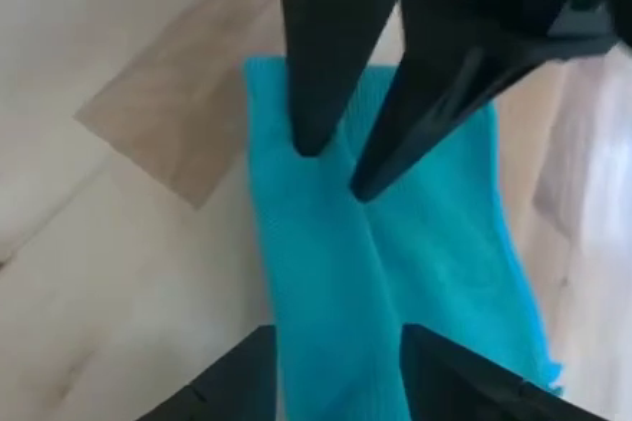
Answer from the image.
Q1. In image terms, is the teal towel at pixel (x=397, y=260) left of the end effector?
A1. nope

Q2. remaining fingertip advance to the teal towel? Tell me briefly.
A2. The teal towel: 74 mm.

